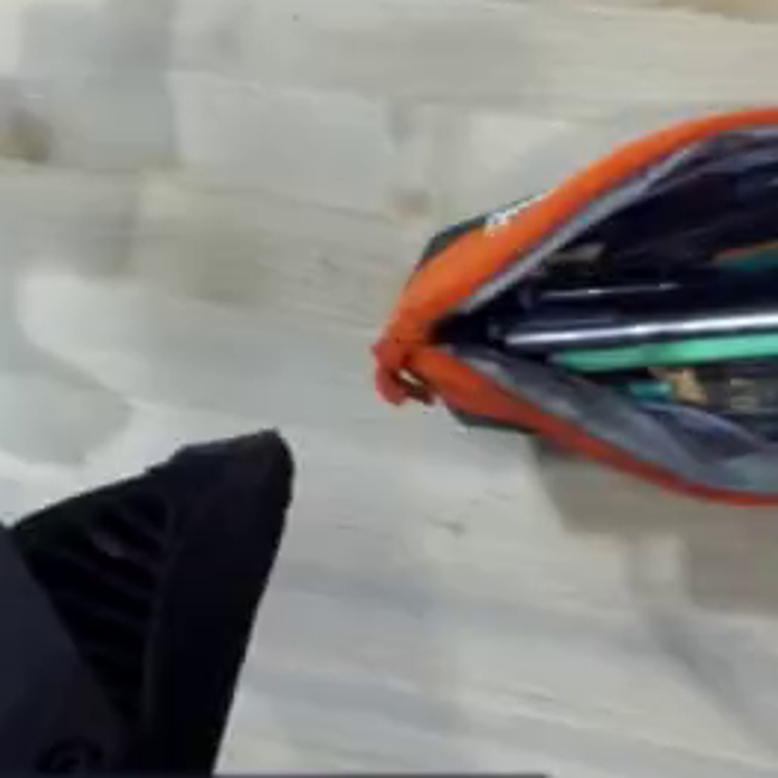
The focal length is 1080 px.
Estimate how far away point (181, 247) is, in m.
0.452
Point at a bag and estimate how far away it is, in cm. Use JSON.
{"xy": [462, 288], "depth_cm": 33.9}
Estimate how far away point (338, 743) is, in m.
0.454
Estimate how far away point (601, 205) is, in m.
0.320
